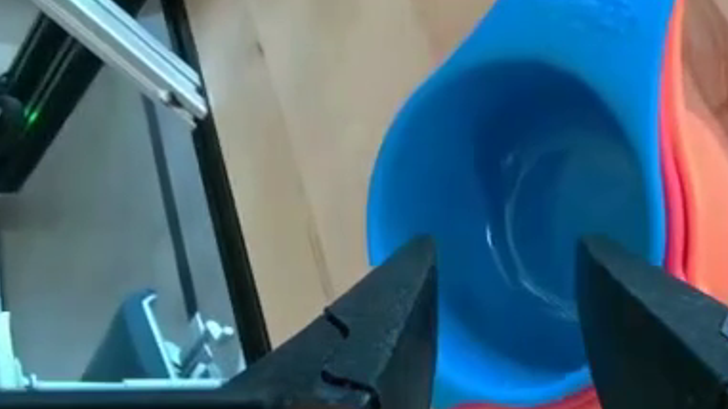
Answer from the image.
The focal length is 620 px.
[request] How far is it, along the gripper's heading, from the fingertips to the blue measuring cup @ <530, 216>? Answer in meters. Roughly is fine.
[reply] 0.04 m or so.
